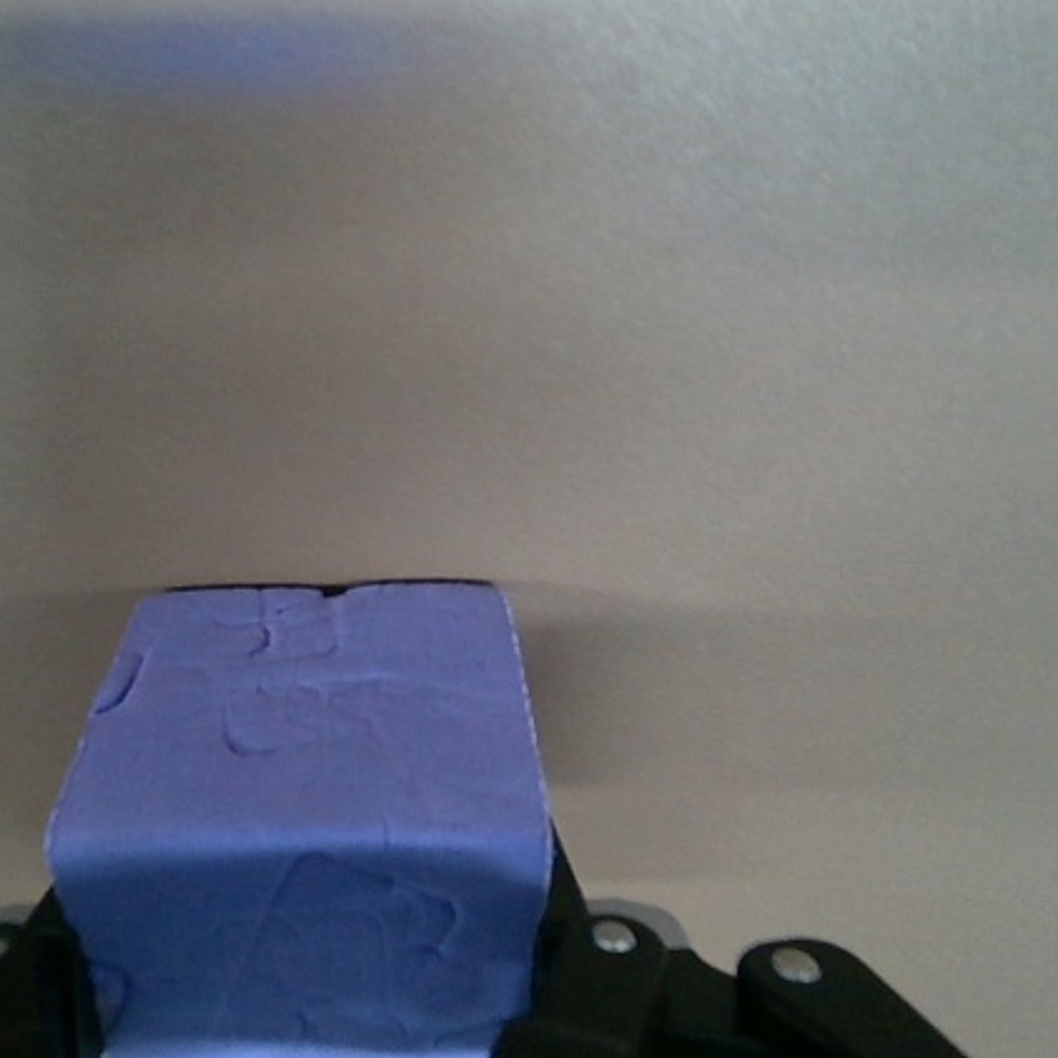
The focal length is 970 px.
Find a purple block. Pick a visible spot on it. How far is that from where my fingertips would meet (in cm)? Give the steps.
Where the fingertips would meet: pixel (328, 838), depth: about 16.4 cm
Purple block: pixel (299, 838), depth: about 11.3 cm
Forward = object depth - fingertip depth = 11.3 - 16.4 = -5.1 cm
Right of the fingertips: about 0.0 cm
Down from the fingertips: about -1.9 cm
Distance = sqrt(forward^2 + right^2 + down^2) = sqrt((-5.1)^2 + 0.0^2 + (-1.9)^2) = 5.4 cm
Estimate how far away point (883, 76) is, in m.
0.13
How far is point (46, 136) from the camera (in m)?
0.13
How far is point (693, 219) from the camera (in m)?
0.14
